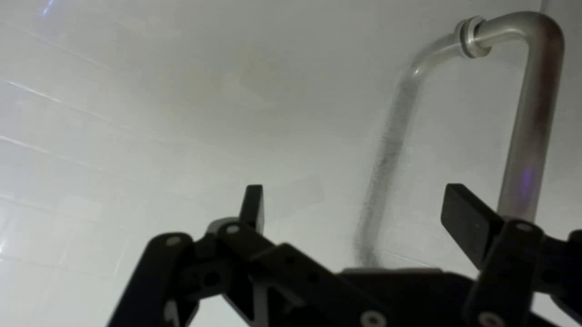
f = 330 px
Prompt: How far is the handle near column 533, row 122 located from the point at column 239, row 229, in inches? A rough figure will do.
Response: 7 inches

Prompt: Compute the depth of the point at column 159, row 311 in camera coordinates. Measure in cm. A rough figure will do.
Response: 8 centimeters

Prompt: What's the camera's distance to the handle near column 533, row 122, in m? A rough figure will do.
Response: 0.20 meters

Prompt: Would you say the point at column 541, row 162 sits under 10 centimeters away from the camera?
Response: nope

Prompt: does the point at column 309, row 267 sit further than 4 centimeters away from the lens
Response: yep

